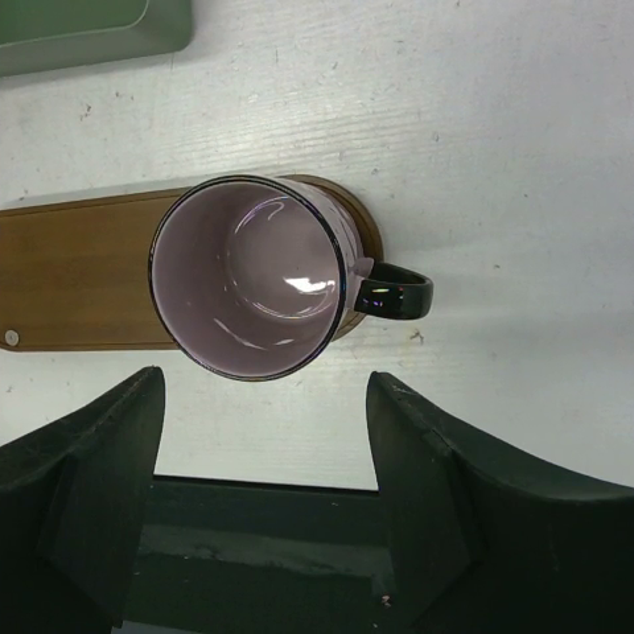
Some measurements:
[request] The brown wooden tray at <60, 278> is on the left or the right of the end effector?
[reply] left
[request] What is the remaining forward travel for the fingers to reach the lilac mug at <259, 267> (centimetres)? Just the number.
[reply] 13.6
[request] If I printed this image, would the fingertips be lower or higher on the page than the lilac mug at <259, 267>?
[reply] Lower.
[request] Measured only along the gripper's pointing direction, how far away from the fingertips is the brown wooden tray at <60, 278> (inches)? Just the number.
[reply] 6.4
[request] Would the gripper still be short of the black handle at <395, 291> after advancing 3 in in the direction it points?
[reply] No.
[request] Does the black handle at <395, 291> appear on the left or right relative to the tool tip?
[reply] right
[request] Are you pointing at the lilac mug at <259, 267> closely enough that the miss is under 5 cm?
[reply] No.
